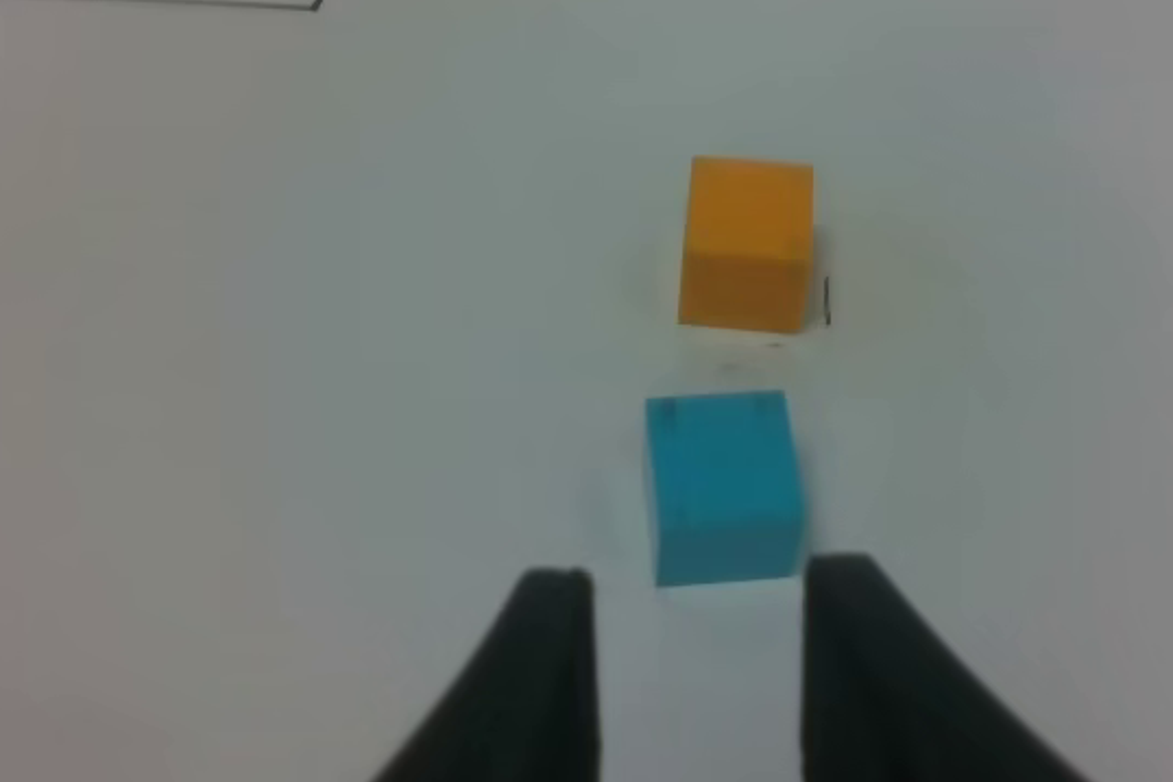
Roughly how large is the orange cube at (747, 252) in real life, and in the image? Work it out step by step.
Real span ~ 5.3 cm
Endpoints: (742, 327), (755, 162)
Span in the image = sqrt((755 - 742)**2 + (327 - 162)**2) = 166 px
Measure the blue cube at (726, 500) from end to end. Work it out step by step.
Real span ~ 5.2 cm
Endpoints: (719, 396), (733, 581)
Span in the image = sqrt((733 - 719)**2 + (581 - 396)**2) = 186 px
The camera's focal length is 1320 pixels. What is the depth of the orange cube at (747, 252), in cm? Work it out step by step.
Distance = focal length * real span / span in the image = 1320 * 5.3 / 166 = 42.1 cm
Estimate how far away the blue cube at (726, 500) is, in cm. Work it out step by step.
Distance = focal length * real span / span in the image = 1320 * 5.2 / 186 = 36.9 cm
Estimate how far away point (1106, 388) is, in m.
0.424
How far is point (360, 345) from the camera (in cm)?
42.4
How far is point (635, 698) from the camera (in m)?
0.355
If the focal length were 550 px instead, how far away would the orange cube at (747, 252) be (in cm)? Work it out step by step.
Distance = focal length * real span / span in the image = 550 * 5.3 / 166 = 17.6 cm
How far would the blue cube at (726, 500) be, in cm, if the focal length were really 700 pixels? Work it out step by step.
Distance = focal length * real span / span in the image = 700 * 5.2 / 186 = 19.6 cm
